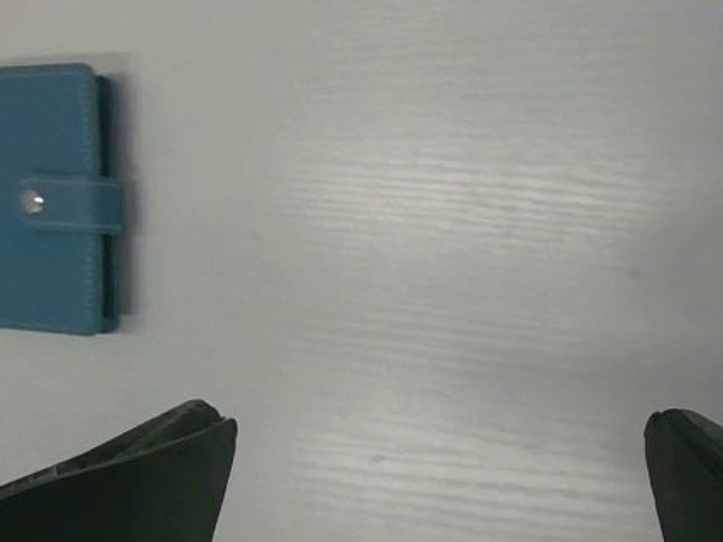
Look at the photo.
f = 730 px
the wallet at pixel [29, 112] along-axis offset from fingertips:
161 millimetres.
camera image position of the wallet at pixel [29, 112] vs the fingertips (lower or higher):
Higher.
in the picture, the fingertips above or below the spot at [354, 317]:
Below.
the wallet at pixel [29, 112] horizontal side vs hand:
Left.
